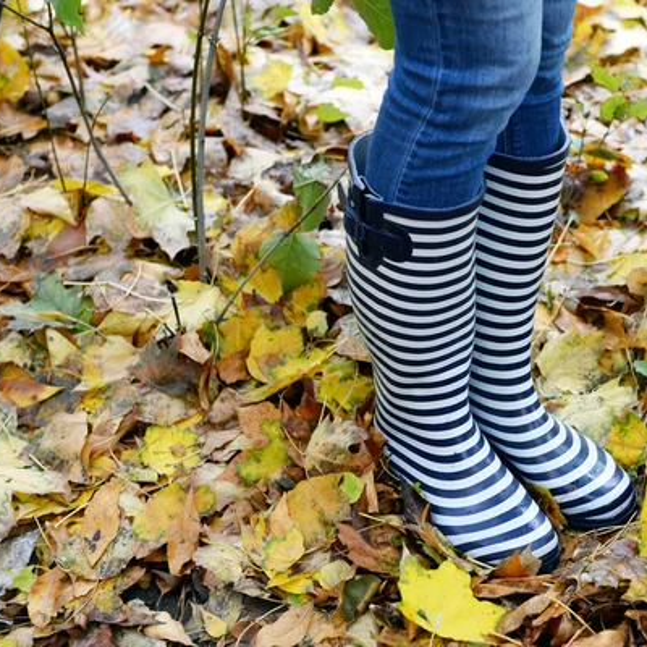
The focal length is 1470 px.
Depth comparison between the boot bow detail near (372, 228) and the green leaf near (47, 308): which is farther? green leaf
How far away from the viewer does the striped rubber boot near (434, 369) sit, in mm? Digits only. 1273
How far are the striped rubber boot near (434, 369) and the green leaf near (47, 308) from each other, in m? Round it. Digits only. 0.51
